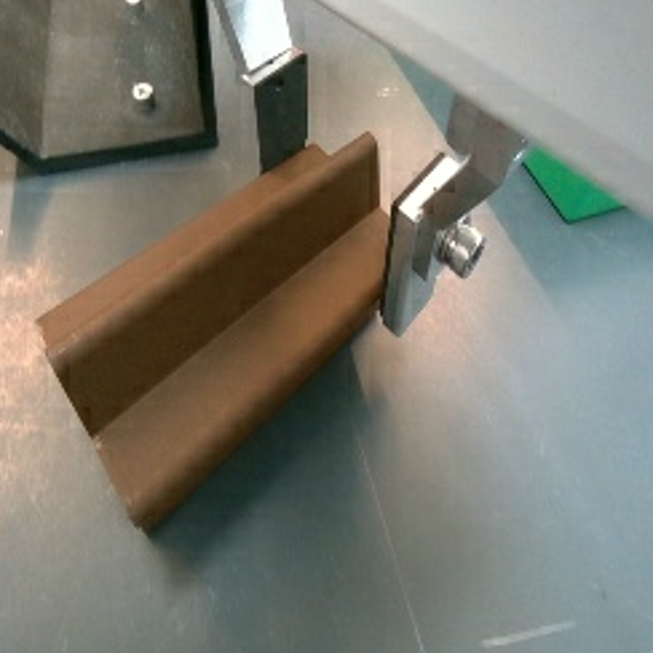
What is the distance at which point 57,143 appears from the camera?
0.18m

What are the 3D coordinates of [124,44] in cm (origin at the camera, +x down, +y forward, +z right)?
(-11.6, 22.2, -11.0)

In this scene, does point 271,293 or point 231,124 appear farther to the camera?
point 231,124

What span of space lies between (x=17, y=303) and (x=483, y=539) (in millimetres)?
173

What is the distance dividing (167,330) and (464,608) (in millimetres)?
104

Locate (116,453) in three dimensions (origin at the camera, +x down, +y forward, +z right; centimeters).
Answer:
(2.6, 11.3, -5.8)

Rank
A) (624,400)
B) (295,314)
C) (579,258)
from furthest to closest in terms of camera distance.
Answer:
(579,258)
(624,400)
(295,314)

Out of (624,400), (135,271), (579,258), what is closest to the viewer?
(135,271)

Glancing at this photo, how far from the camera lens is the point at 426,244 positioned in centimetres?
11.7

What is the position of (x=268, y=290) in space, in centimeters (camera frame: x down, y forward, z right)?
(-0.9, 14.0, -1.9)

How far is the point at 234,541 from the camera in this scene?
0.12 metres

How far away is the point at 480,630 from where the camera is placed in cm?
11.9

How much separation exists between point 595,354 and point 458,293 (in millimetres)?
57

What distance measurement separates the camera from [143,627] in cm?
11.0

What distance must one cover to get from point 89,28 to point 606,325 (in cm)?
28.3

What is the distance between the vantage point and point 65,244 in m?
0.17

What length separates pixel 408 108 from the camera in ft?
0.77

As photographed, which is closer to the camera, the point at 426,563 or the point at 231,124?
the point at 426,563

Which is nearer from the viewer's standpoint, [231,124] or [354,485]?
[354,485]

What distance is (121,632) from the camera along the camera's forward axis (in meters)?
0.11

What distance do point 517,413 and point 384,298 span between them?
0.196 ft

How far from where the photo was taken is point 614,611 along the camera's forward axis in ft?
0.41

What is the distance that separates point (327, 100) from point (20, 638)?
21.3 cm
